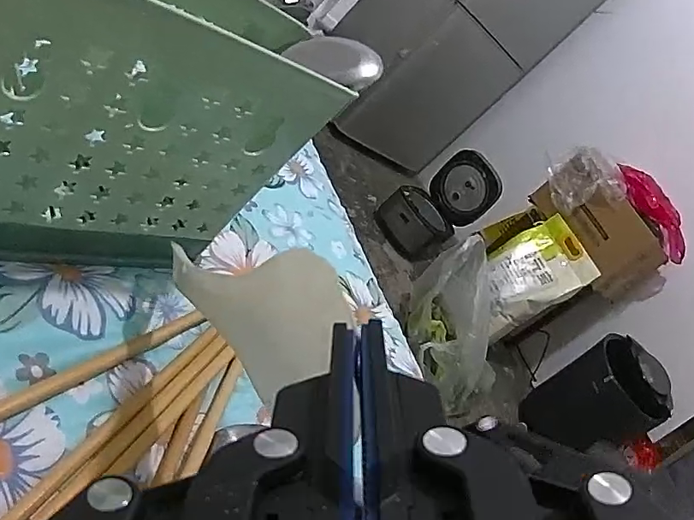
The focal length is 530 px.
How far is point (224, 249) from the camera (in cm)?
32.8
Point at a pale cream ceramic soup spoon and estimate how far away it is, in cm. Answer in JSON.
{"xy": [275, 315], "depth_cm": 16.5}
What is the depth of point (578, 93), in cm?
217.0
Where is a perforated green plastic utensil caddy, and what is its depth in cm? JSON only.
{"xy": [109, 127], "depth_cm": 18.6}
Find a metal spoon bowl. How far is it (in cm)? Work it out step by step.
Pixel: (340, 62)
Edges: (303, 40), (379, 78)
Size in pixels = √((379 - 303)² + (78 - 40)²) = 85 px
True size ≈ 4.4 cm
Depth = focal length · true size / size in pixels = 530 · 4.4 / 85 = 27.4 cm
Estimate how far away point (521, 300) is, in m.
1.589
